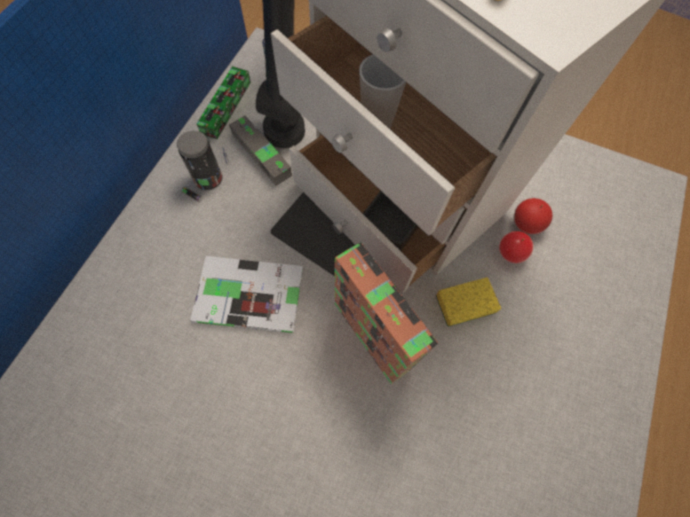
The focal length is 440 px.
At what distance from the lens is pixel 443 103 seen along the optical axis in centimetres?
57.3

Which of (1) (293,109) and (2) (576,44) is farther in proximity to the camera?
(1) (293,109)

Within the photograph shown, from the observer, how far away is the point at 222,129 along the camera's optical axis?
1088 mm

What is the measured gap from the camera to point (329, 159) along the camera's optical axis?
3.428 feet

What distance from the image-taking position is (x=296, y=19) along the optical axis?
2399 millimetres

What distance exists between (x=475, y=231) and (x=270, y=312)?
1.452 feet

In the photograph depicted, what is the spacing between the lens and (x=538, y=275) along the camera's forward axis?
964 millimetres

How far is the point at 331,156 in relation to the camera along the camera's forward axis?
104.1cm

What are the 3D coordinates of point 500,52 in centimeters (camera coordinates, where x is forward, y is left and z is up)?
(45.9, -16.1, 21.4)

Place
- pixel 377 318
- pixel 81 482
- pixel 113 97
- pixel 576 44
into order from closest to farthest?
pixel 576 44 < pixel 377 318 < pixel 81 482 < pixel 113 97

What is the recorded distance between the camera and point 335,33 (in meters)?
0.736

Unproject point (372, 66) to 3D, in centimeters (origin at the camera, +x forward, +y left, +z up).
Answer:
(67.2, -4.2, 29.1)

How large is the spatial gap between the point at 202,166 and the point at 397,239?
44.5cm

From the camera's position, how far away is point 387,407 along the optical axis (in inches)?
33.48

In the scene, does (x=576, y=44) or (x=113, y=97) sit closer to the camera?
(x=576, y=44)

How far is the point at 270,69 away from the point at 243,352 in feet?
1.888

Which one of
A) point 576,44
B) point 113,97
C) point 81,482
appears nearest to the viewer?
point 576,44

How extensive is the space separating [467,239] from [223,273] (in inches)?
20.01

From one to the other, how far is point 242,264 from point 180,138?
287mm

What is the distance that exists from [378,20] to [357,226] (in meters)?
0.400

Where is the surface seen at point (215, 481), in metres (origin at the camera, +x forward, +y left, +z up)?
(0.795, 0.231, -0.400)

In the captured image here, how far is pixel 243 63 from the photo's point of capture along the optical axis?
117.9cm

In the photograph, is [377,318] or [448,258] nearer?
[377,318]
